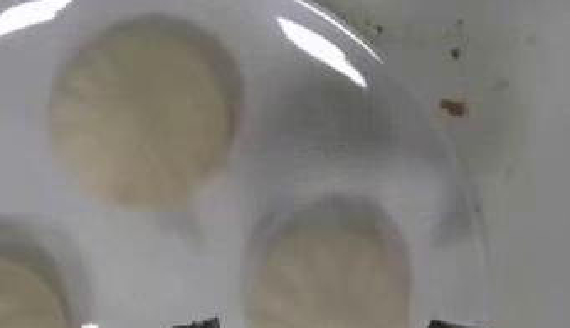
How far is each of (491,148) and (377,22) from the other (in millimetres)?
91

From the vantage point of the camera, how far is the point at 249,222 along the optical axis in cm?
27.6

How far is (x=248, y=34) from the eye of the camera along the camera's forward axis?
27.7cm

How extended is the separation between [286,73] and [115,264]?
12.5 centimetres

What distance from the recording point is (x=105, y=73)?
0.269 metres

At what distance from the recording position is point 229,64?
0.911ft

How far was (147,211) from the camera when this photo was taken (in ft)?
0.885

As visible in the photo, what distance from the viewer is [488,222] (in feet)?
0.968

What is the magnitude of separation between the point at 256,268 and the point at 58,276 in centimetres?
9.4

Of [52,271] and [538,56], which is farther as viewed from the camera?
[538,56]

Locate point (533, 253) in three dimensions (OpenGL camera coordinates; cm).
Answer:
(13.6, -4.9, -29.7)

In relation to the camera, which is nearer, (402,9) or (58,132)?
(58,132)

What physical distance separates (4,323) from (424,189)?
209mm

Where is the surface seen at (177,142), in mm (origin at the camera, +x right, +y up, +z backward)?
(-52, 10, -273)

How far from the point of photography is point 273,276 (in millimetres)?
275

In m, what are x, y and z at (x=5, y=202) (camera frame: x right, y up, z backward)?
(-0.130, -0.018, -0.261)

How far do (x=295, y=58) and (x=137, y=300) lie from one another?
14.1cm

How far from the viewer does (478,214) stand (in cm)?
29.5

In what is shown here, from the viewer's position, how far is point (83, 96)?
0.267 metres

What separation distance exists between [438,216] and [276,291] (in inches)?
3.59
